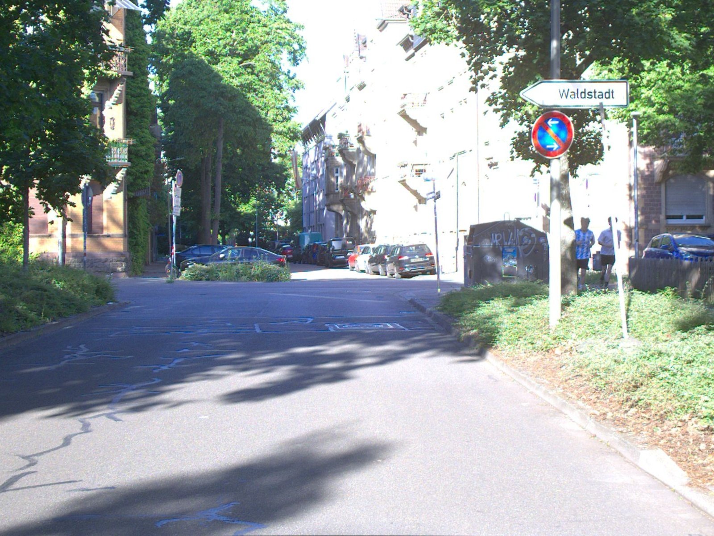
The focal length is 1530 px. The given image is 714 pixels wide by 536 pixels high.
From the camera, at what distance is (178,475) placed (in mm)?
10241

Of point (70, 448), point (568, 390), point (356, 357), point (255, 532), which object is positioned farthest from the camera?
point (356, 357)

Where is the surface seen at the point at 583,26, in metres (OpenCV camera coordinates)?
(3.25, -3.44, 21.99)

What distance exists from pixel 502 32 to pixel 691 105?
1956 cm

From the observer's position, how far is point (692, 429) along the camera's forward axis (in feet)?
36.4

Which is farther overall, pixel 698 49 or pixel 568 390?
pixel 698 49

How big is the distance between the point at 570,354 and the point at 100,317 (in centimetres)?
1463

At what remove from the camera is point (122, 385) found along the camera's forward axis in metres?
16.4

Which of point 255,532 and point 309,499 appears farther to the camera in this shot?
point 309,499

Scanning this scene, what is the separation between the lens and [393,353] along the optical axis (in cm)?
2095

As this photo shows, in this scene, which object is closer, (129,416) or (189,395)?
(129,416)

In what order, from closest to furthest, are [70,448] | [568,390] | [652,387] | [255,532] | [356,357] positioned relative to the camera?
[255,532] → [70,448] → [652,387] → [568,390] → [356,357]

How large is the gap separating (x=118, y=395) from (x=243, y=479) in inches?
228

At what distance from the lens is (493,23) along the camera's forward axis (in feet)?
75.8

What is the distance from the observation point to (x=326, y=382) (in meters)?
17.0

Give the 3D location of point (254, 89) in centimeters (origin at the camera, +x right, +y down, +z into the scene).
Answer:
(-530, -915, 7885)

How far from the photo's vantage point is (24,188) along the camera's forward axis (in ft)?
108

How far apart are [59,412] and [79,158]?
739 inches

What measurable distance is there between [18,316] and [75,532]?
16.9 meters

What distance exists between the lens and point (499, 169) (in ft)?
209

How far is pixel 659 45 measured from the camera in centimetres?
2115

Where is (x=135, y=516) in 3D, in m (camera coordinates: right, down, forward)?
(-1.24, 1.39, 8.59)

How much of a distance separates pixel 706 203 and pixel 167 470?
2077 inches
